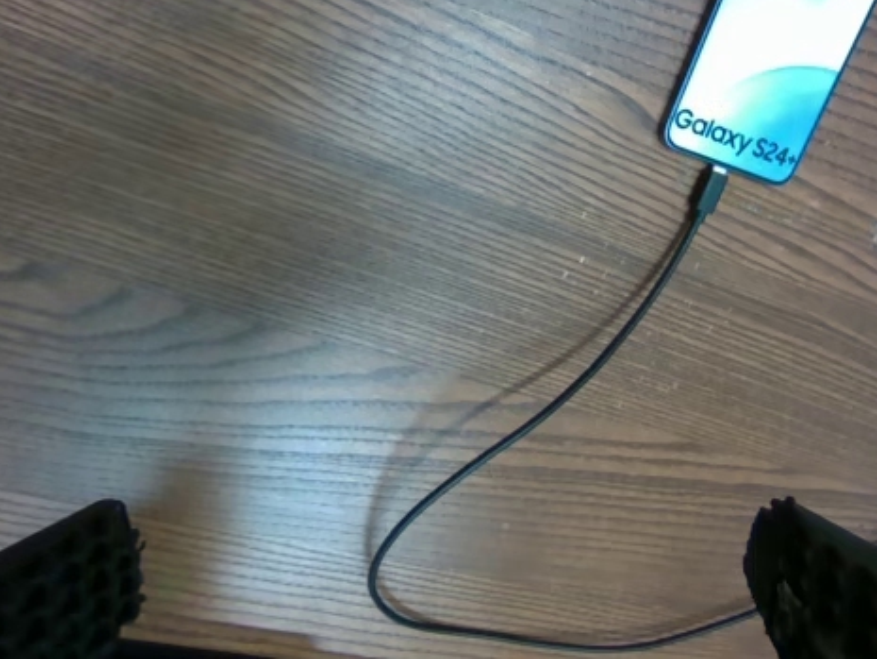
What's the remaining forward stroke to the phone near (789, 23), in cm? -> 23
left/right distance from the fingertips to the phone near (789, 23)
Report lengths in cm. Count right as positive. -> 16
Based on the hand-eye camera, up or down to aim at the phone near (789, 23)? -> up
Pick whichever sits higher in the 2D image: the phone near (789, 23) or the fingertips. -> the phone near (789, 23)
